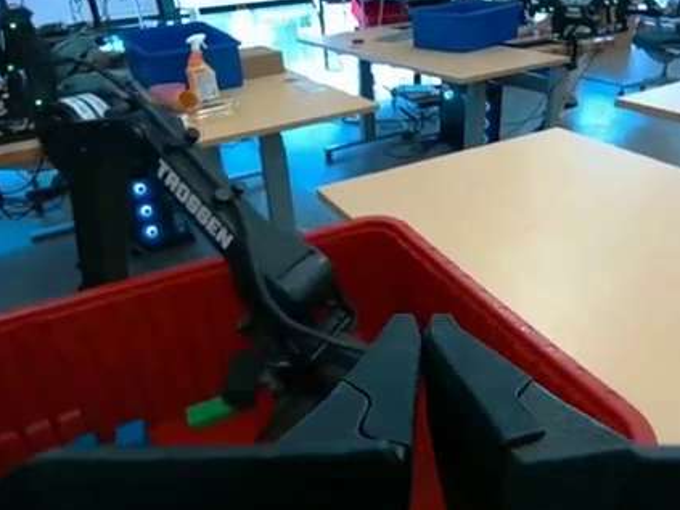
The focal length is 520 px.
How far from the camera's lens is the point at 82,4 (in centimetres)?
343.4

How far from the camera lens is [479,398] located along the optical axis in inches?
2.69

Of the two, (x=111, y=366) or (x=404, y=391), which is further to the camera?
(x=111, y=366)

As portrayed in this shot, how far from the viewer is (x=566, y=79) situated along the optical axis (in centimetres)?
297.5

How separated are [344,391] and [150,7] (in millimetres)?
4247

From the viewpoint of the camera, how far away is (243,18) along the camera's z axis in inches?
165.77

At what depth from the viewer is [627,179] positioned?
1.089 metres

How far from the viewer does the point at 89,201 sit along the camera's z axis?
54.0 cm

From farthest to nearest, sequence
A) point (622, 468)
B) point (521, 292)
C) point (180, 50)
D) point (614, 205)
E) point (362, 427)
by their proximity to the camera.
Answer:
point (180, 50) > point (614, 205) > point (521, 292) > point (362, 427) > point (622, 468)

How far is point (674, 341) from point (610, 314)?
0.089 meters

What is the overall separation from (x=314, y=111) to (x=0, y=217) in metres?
2.189

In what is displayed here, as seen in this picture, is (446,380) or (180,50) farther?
(180,50)

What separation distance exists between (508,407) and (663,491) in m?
0.032

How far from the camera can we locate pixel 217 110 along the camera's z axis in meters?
2.088

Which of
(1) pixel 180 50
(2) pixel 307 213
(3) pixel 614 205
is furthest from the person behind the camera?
(2) pixel 307 213

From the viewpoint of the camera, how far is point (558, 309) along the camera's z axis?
74.0cm

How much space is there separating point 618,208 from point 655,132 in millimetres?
3031

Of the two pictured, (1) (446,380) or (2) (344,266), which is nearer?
(1) (446,380)

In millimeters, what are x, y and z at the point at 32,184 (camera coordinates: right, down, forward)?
(-1673, -388, 2977)

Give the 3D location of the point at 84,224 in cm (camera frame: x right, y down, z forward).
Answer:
(-26.4, -3.2, 56.2)

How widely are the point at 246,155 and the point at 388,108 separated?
3.981 feet

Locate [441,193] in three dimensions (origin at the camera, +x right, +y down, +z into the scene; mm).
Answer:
(218, -131, 1106)

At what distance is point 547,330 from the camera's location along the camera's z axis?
2.315 ft
